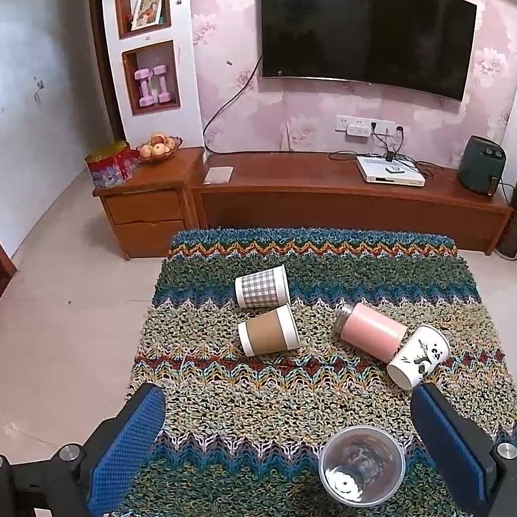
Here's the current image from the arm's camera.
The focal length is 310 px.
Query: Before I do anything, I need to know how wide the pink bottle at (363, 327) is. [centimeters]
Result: 6.2 cm.
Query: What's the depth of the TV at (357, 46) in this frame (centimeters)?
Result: 108.4 cm.
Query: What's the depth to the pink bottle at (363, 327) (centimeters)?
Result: 44.7 cm.
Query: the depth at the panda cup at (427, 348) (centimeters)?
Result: 41.3 cm.
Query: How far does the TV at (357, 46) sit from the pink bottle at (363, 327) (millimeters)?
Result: 1429 mm.
